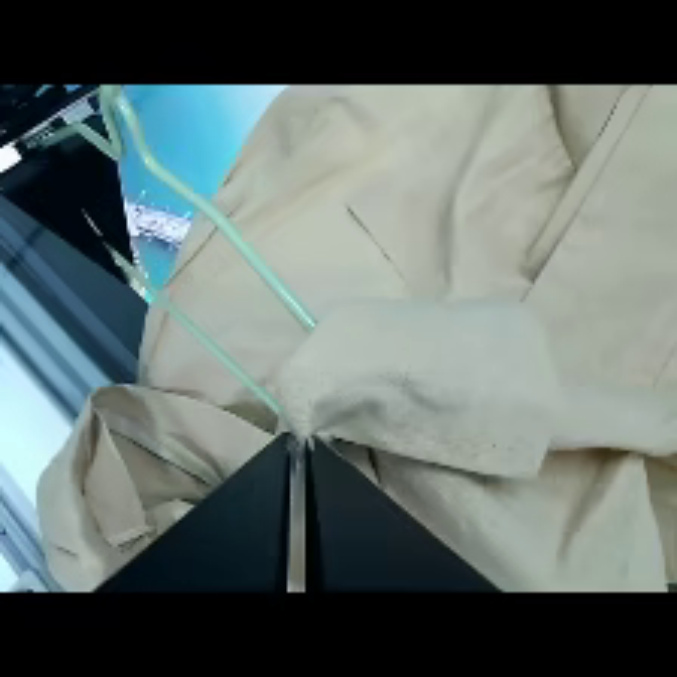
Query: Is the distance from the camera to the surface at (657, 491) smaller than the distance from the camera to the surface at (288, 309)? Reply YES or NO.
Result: YES
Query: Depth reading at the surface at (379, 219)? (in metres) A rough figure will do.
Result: 0.48 meters
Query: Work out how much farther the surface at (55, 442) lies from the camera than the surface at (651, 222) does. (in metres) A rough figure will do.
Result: 0.12 meters
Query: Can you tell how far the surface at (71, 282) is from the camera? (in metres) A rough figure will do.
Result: 0.58 meters
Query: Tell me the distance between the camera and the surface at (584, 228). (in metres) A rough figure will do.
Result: 0.43 meters
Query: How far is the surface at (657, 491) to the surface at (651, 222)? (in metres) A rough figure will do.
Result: 0.16 meters
